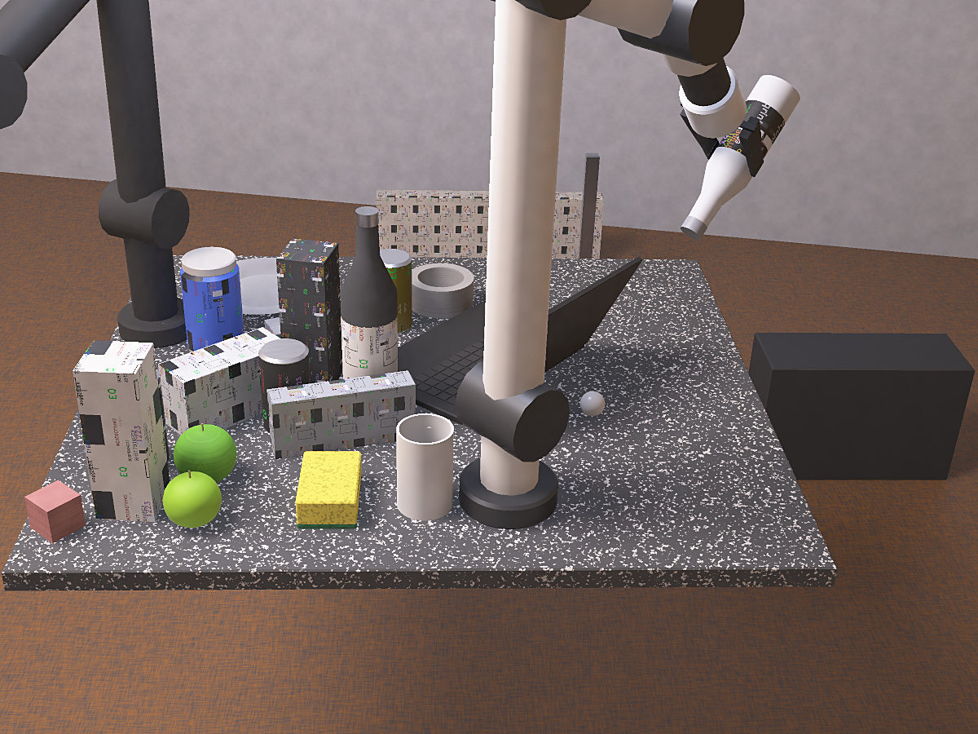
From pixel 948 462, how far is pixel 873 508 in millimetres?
247

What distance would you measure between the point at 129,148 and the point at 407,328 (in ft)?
1.625

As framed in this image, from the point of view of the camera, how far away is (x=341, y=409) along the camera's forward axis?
5.306 feet

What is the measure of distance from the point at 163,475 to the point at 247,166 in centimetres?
311.2

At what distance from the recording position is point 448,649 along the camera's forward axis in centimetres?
246.8

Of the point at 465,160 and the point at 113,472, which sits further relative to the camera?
the point at 465,160

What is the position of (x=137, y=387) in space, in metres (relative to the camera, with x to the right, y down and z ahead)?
(-0.401, 0.024, 1.404)

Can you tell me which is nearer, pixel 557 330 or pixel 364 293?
pixel 364 293

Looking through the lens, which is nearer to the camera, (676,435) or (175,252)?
(676,435)

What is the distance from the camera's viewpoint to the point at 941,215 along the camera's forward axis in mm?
4163

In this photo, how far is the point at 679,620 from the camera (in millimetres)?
2565

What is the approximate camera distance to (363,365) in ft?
5.455

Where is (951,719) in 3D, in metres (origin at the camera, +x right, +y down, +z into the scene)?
(0.880, 0.671, 2.342)

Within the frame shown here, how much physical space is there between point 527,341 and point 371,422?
12.85 inches

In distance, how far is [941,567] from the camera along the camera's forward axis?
2.744 metres

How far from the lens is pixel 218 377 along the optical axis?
5.383 ft

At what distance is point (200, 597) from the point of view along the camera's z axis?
258.3cm
